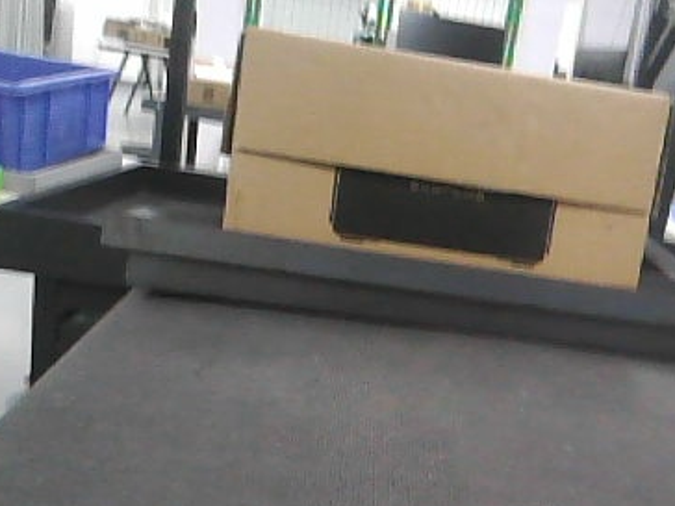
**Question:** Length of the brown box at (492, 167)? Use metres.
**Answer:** About 0.461 metres.

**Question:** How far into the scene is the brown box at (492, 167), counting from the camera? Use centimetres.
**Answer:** Depth: 99.5 centimetres.

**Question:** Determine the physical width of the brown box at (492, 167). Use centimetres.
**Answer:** Close to 21.4 centimetres.

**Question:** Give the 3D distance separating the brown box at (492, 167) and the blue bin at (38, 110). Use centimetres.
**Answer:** My estimate is 96.3 centimetres.

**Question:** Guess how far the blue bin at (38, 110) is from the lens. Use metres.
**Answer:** About 1.576 metres.

